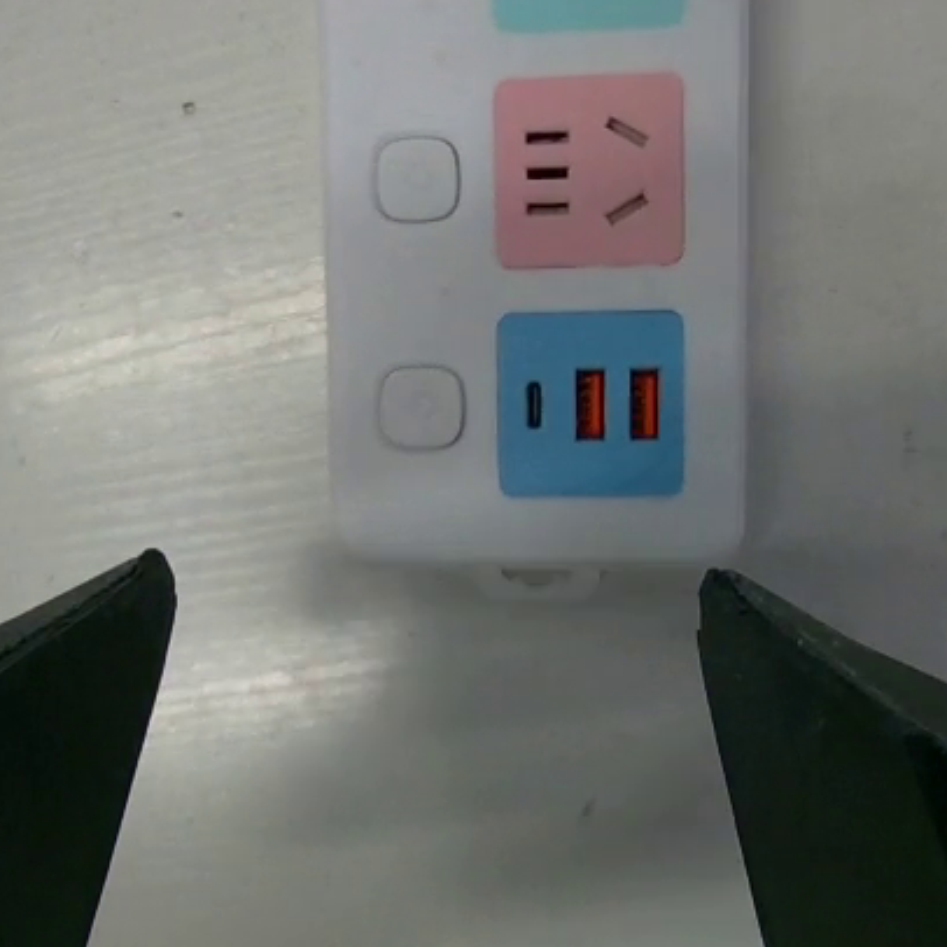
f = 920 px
<question>What does the pink socket measure across (centimetres)? No need to be exact.</question>
<answer>Around 3 cm.</answer>
<question>How far does the blue USB panel seen at column 591, row 402 sit from the pink socket seen at column 591, row 171 (centimetres)? No need to be exact.</question>
<answer>Around 4 cm.</answer>
<question>Find the distance between the power strip and the camera. Report lengths in centimetres. No need to be exact.</question>
<answer>Around 17 cm.</answer>
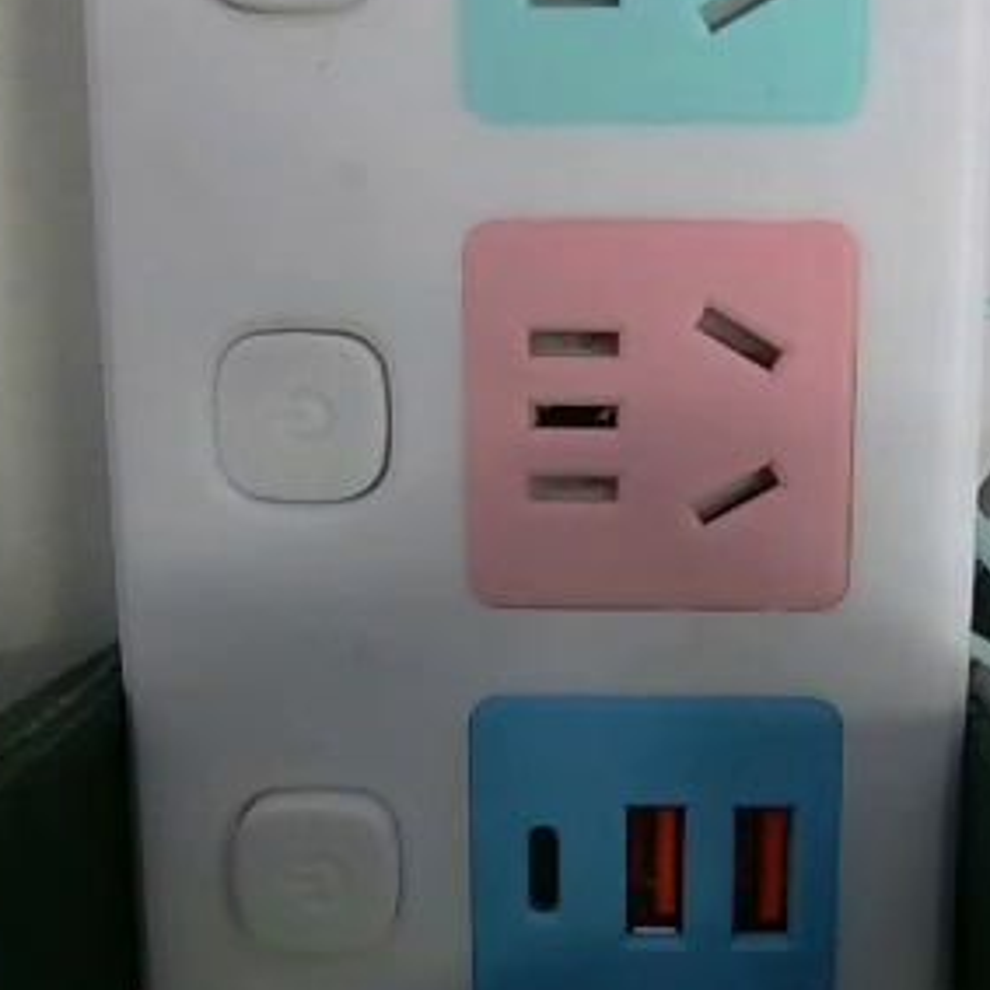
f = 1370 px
<question>How far does the blue USB panel seen at column 655, row 865 sit from the pink socket seen at column 659, row 411 (centimetres)? No need to be exact.</question>
<answer>Around 4 cm.</answer>
<question>Find the distance between the blue USB panel and the camera. Report lengths in centimetres. No need to be exact.</question>
<answer>Around 12 cm.</answer>
